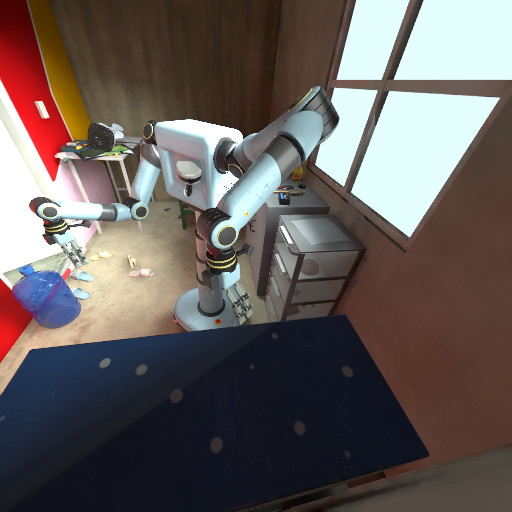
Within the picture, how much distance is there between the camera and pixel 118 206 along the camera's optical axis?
91.9 cm

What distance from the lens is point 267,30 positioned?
230.8 centimetres

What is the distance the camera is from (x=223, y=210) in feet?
1.324

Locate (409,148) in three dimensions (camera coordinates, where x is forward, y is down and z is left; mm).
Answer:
(950, -481, -686)

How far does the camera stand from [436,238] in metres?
0.796

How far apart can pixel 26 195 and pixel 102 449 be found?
2447mm

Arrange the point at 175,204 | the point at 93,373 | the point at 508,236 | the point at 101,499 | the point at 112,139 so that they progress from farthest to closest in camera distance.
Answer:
the point at 175,204, the point at 112,139, the point at 508,236, the point at 93,373, the point at 101,499

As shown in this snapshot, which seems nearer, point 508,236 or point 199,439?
point 199,439

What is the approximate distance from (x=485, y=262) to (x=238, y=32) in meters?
3.044

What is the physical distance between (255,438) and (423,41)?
141.8cm

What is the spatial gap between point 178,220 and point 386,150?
2.490 meters

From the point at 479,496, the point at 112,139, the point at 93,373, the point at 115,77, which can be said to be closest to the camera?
the point at 479,496

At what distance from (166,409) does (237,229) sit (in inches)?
11.30

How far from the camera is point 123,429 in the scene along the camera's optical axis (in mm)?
193

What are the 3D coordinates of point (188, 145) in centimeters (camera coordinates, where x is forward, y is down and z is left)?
(76.5, -39.8, 24.3)

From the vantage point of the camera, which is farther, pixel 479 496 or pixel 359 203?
pixel 359 203

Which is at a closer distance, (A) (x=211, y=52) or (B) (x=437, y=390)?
(B) (x=437, y=390)

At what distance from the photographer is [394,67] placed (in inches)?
38.59

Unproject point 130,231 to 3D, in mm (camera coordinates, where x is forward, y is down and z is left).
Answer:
(2587, -298, 1527)

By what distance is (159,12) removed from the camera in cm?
209.3

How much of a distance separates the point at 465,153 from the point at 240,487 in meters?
1.038

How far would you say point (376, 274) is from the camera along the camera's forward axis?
1099 mm

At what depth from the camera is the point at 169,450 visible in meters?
0.185
